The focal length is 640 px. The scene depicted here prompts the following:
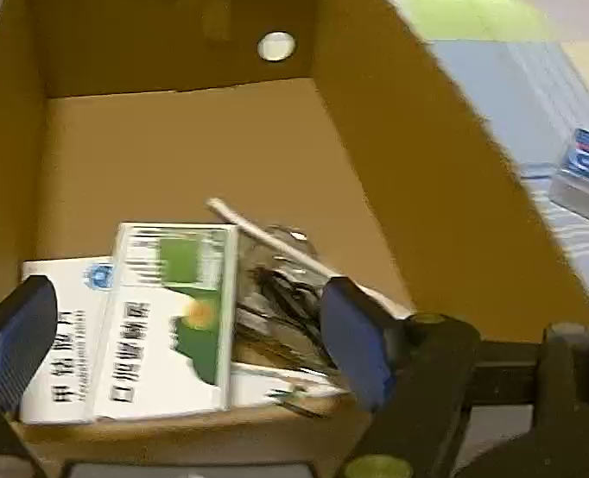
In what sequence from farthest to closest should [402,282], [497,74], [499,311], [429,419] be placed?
1. [497,74]
2. [402,282]
3. [499,311]
4. [429,419]

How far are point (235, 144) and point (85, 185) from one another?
99 millimetres

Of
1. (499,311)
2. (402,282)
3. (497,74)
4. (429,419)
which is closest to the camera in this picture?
(429,419)

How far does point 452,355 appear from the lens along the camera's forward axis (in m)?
0.09

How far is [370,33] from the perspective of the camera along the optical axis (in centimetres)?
33.8

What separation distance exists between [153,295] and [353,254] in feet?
0.45

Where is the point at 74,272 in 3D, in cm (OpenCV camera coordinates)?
(-10.3, 1.7, 29.3)

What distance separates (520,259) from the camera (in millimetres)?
232

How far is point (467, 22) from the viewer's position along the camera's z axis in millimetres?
545

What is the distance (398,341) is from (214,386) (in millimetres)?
144

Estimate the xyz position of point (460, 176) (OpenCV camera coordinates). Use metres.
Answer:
(0.072, -0.025, 0.272)

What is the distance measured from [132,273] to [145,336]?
0.109ft

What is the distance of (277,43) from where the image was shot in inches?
16.96

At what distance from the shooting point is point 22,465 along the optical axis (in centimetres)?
6.3

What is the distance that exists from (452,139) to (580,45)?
355 mm

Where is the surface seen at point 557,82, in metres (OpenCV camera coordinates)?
(0.223, -0.121, 0.496)

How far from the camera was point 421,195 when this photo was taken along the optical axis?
0.31m

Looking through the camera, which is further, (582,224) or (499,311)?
(582,224)

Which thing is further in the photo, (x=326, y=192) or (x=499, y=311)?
(x=326, y=192)

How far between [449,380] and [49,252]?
294 millimetres

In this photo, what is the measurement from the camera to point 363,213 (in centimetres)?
38.1

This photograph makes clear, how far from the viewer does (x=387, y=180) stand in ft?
1.15

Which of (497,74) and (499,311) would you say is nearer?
(499,311)
